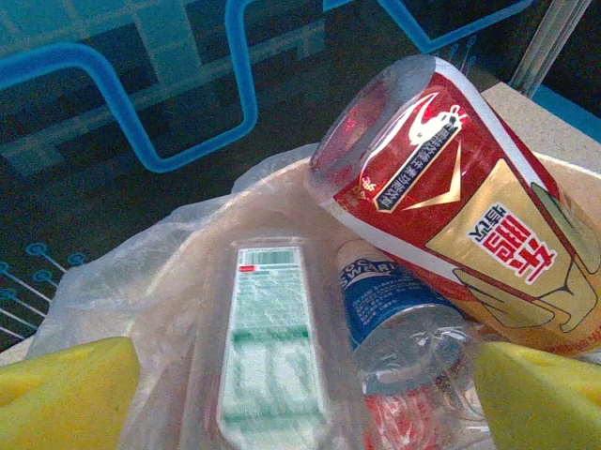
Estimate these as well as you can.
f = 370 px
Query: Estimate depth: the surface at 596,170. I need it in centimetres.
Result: about 54.6cm
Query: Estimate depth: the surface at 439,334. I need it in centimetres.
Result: about 16.7cm
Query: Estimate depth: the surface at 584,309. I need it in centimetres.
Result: about 14.4cm
